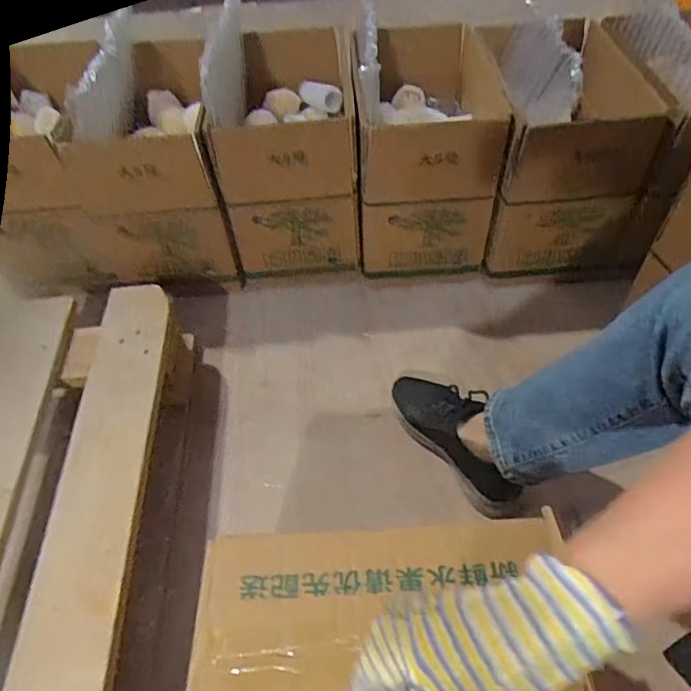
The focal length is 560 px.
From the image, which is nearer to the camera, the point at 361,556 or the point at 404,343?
the point at 361,556

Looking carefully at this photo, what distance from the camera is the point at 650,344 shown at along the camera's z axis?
43.4 centimetres

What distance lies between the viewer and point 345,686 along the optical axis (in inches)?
16.68

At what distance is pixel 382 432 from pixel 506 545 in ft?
1.13

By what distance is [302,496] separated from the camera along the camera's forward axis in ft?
2.48

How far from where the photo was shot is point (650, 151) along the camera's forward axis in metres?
0.79

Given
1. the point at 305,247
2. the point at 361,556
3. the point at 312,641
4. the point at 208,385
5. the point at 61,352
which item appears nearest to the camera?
the point at 312,641

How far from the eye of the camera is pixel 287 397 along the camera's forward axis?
85.2cm

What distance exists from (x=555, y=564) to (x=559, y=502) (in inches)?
19.86

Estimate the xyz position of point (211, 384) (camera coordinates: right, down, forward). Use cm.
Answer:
(-20.4, 5.9, 85.1)

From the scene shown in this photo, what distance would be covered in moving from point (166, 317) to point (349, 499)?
35.9cm

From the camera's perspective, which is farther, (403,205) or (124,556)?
(403,205)

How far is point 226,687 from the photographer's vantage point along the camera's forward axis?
0.42m

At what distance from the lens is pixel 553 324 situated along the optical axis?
41.66 inches

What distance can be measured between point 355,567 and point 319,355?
452 mm

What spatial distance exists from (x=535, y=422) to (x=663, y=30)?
2.520ft

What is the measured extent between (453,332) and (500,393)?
24.5 centimetres

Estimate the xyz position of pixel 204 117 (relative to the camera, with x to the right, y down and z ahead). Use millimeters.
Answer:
(-191, -307, 752)

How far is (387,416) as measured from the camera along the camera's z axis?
0.83 m

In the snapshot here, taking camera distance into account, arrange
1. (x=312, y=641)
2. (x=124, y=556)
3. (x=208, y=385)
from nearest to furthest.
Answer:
1. (x=312, y=641)
2. (x=124, y=556)
3. (x=208, y=385)

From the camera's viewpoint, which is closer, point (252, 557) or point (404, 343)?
point (252, 557)

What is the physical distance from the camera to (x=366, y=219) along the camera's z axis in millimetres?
894

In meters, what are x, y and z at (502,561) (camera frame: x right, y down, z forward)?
(0.134, 0.184, 0.475)
